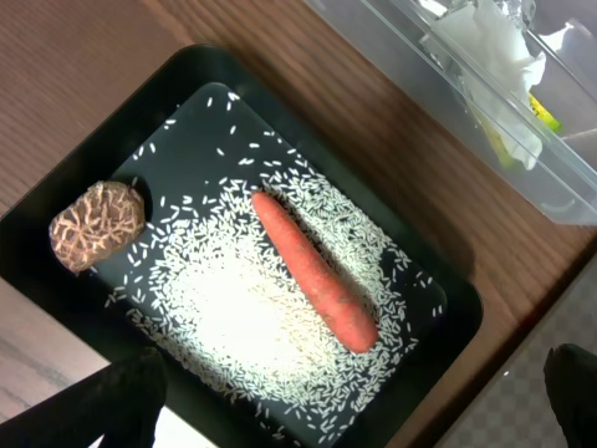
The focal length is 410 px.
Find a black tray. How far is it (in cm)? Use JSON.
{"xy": [69, 294], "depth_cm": 26.6}
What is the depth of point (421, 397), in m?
0.28
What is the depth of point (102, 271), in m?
0.27
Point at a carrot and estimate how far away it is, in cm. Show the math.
Position in the image: (333, 300)
Edges: (253, 193), (369, 348)
Span in the image = √((369 - 253)² + (348 - 193)²) = 194 px
True span ≈ 13.5 cm
Depth = focal length × true span / span in the image = 410 × 13.5 / 194 = 28.5 cm
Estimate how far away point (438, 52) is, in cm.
23.8
